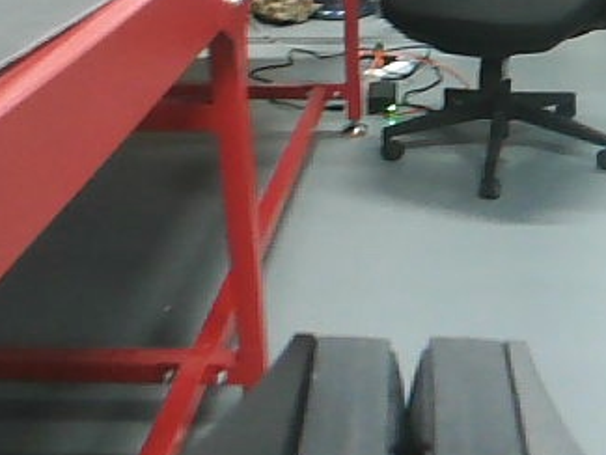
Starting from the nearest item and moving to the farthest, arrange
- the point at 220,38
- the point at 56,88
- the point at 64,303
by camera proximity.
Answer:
the point at 56,88
the point at 220,38
the point at 64,303

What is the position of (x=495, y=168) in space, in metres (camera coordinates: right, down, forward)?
(0.468, -0.144, 2.214)

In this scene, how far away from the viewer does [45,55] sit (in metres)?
0.688

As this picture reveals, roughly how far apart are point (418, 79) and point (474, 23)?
3.213 ft

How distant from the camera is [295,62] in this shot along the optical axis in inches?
130.49

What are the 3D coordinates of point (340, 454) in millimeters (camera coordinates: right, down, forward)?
(4, 24, 98)

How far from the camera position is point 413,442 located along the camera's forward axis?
0.337ft

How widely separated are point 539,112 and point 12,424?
149.9 centimetres

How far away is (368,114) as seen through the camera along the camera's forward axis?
9.120ft

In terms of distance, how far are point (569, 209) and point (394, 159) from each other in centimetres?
52.2

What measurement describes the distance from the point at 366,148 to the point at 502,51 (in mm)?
601

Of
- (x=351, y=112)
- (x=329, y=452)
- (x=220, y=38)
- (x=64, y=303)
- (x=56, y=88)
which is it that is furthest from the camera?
(x=351, y=112)

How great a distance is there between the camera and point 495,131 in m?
2.293

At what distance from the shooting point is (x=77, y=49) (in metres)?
0.710

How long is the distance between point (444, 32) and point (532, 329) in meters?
0.765

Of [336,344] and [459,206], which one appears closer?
[336,344]

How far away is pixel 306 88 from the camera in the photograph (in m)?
2.589

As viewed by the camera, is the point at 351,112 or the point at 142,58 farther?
the point at 351,112

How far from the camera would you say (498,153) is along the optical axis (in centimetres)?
224.5

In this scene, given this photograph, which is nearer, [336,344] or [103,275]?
[336,344]

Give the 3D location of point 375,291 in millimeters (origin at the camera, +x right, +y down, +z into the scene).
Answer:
(147, 129, 1850)

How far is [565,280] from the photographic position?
1.836m

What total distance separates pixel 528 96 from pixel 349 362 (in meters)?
2.542
